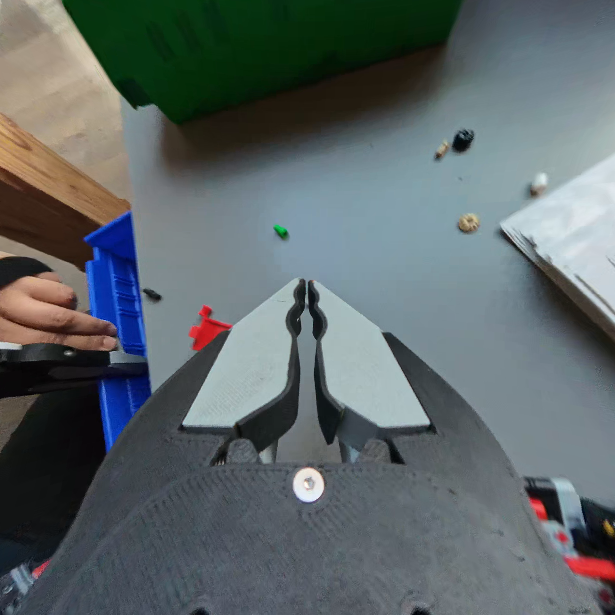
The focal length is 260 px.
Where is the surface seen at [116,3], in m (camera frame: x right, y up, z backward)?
(-0.127, 0.202, -0.171)

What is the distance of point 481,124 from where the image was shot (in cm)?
19.3

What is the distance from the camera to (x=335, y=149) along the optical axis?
21.5cm

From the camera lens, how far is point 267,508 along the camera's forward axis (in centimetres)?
4.7

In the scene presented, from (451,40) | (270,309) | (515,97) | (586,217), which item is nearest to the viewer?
(270,309)

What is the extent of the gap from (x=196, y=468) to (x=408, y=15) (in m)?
0.31

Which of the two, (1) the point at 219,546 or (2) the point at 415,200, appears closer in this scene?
(1) the point at 219,546

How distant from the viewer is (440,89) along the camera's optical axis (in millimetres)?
209

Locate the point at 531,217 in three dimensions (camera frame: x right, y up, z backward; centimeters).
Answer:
(14.4, 5.8, -16.6)

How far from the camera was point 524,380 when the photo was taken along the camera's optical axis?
0.15 metres

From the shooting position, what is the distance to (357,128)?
216 mm

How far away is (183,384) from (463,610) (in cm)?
7.3

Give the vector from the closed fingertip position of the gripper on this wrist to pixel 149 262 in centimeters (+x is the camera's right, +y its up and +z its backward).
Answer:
(-13.8, 2.5, -7.2)

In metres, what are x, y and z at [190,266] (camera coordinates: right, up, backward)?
(-0.098, 0.034, -0.215)

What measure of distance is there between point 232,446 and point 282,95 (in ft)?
0.97

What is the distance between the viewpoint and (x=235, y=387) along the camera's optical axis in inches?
2.92

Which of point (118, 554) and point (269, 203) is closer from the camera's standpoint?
point (118, 554)

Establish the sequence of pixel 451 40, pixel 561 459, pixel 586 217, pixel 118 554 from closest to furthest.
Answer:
pixel 118 554, pixel 561 459, pixel 586 217, pixel 451 40

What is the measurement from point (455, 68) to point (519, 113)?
0.223 ft

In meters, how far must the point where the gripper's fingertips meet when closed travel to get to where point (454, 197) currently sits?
0.13

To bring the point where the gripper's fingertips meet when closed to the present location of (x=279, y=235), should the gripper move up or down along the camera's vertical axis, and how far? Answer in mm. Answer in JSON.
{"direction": "up", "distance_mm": 43}

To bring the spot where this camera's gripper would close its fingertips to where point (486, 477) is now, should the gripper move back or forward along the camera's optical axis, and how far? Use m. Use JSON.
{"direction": "back", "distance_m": 0.098}

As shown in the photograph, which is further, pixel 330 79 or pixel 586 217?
pixel 330 79

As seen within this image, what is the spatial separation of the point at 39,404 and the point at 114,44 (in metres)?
0.46

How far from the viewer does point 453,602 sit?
0.122ft

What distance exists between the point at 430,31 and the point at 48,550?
2.144 feet

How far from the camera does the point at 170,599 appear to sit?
37 millimetres
